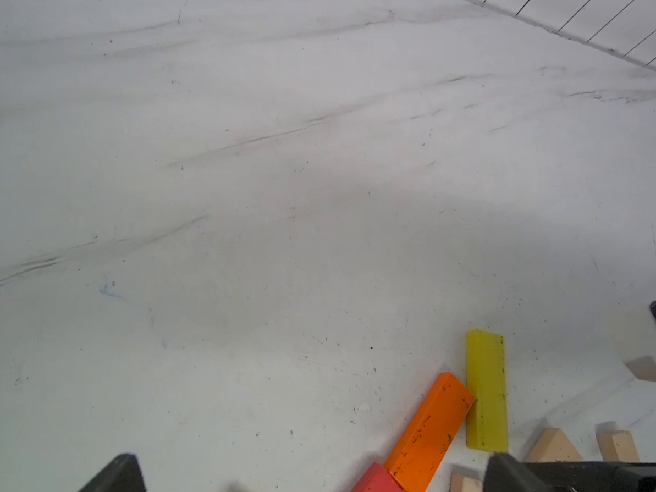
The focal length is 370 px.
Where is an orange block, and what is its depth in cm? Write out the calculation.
Location: (419, 452)
Edge pixels: (400, 485), (462, 383)
Span in the image = √((462 - 400)² + (485 - 383)²) = 119 px
True span ≈ 8.7 cm
Depth = focal length × true span / span in the image = 370 × 8.7 / 119 = 27.1 cm
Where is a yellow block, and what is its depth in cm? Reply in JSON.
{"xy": [485, 347], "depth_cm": 31.3}
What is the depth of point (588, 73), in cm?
50.7
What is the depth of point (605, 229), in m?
0.424
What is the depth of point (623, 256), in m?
0.419
